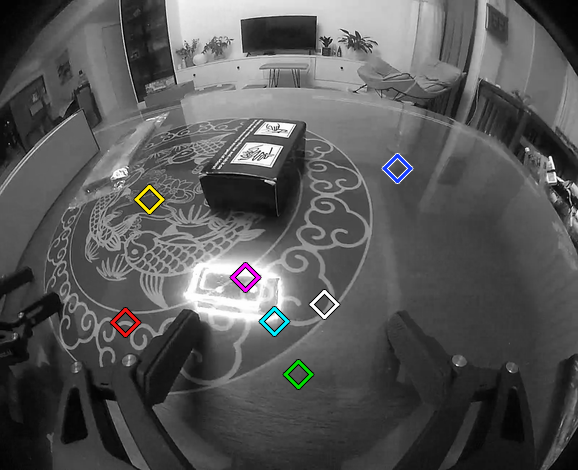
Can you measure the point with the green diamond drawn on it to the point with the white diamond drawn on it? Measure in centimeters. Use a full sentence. Going straight from the point with the green diamond drawn on it to the point with the white diamond drawn on it covers 3.8 cm.
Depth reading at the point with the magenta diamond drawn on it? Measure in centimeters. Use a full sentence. The image puts the point with the magenta diamond drawn on it at a depth of 12.0 cm.
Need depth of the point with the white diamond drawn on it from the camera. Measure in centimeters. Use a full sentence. The estimated depth of the point with the white diamond drawn on it from the camera is 11.1 cm.
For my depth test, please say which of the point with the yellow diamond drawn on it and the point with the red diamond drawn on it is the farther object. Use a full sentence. For the point with the yellow diamond drawn on it versus the point with the red diamond drawn on it, the deeper object is the point with the yellow diamond drawn on it.
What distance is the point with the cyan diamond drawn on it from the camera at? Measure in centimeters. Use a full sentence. The depth of the point with the cyan diamond drawn on it is 10.6 cm.
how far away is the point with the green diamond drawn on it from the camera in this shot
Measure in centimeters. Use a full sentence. Measured from the camera, the point with the green diamond drawn on it is 9.1 cm away.
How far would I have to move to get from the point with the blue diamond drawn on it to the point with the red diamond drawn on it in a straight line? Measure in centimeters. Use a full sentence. The direct distance between the point with the blue diamond drawn on it and the point with the red diamond drawn on it works out to 24.8 cm.
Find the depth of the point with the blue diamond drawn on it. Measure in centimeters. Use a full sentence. The z-distance from the camera to the point with the blue diamond drawn on it is 18.5 cm.
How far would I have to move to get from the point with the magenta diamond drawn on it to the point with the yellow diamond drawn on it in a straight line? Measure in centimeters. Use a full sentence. The distance separating the point with the magenta diamond drawn on it and the point with the yellow diamond drawn on it is roughly 12.4 cm.
